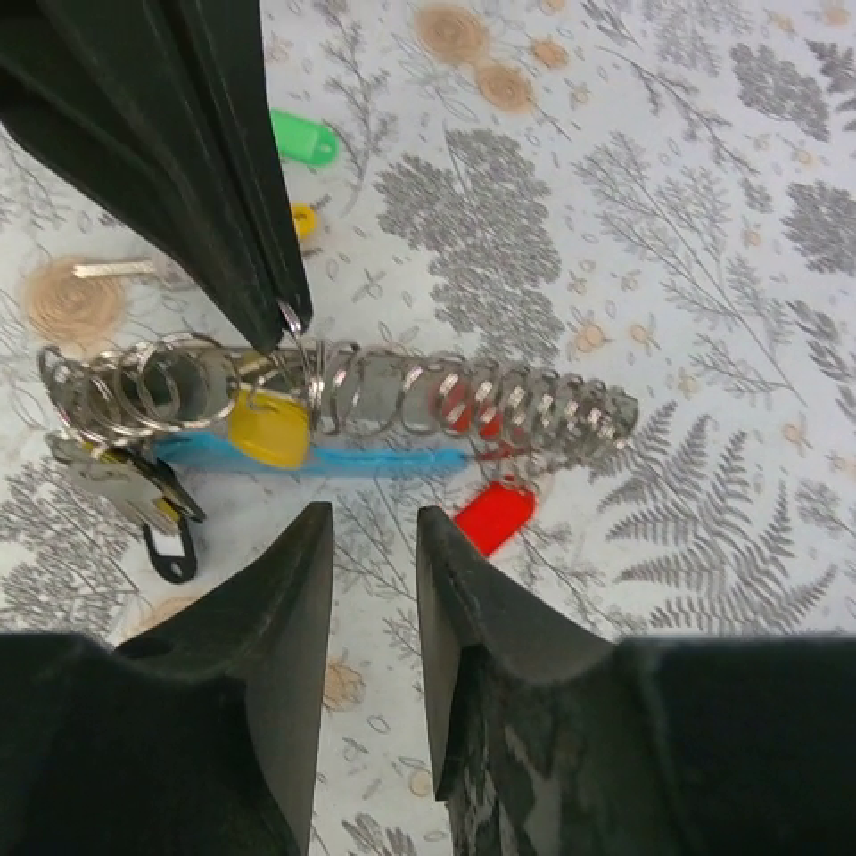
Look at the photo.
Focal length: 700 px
Leaving out the nearer of the yellow-capped key at (x=268, y=428) and the red tag at (x=498, y=518) to the camera, is the red tag at (x=498, y=518) the one left?
yes
Turning the picture a quarter turn counterclockwise, is the red tag at (x=498, y=518) then below or above the yellow-capped key at (x=268, y=428)?
above
Suppose the image is a map with north at the bottom. Is the red tag at (x=498, y=518) north of the green-capped key at (x=302, y=138)?
yes
Scanning this photo from top to bottom, which do you reach first, the red tag at (x=498, y=518) or the green-capped key at (x=302, y=138)?
the green-capped key
After rotating the picture half a turn, is the red tag at (x=498, y=518) on the right or left of the green-capped key at (x=302, y=138)?
left
Should the camera swing right or left to carry the yellow-capped key at (x=268, y=428) away from the centre of the view?
right
